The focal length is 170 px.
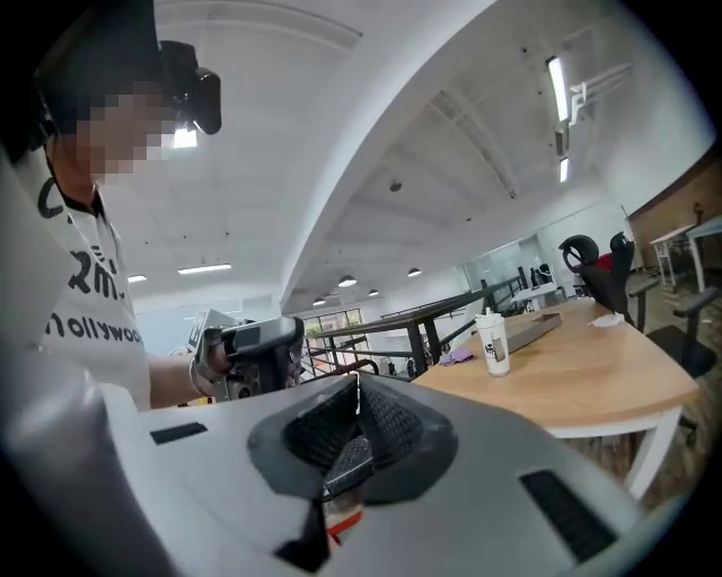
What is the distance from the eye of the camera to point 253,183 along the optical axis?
2.349 metres

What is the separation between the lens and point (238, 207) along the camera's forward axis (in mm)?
2726

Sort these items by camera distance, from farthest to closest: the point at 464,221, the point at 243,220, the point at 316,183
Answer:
the point at 464,221
the point at 243,220
the point at 316,183

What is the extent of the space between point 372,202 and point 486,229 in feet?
13.683

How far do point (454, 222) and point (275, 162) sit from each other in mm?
5251

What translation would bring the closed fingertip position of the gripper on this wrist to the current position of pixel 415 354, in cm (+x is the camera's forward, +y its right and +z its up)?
(78.8, 31.7, -30.3)

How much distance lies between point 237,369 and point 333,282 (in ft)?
21.955

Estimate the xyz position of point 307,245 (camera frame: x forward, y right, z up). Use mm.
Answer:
(2216, -716, 622)

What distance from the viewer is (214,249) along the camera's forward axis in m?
3.585

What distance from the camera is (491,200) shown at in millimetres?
3983

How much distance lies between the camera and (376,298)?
727.0cm

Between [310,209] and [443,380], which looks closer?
[443,380]

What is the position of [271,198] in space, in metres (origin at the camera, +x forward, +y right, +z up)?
(2.791, -1.684, 1.747)

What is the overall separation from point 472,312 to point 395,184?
12.038 feet

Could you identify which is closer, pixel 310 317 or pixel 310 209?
pixel 310 209

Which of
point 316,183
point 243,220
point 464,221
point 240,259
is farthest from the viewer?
point 464,221

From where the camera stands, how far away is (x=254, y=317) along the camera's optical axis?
4363 millimetres

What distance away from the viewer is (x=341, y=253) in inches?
210.76

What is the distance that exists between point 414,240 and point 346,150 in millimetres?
5130

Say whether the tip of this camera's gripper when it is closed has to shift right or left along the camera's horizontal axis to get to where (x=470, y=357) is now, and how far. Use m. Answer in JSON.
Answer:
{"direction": "right", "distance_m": 0.490}

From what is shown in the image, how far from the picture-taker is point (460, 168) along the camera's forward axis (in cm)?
286.3

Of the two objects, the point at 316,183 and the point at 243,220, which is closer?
the point at 316,183

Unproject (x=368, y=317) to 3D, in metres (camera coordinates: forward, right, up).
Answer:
(7.050, 0.341, -1.109)

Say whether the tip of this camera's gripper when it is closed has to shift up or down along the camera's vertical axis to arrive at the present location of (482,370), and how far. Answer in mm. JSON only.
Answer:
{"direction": "down", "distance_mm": 233}

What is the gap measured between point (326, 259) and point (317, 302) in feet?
6.824

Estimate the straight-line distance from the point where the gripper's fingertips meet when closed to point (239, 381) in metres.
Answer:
0.173

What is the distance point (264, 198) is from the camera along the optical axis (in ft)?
9.003
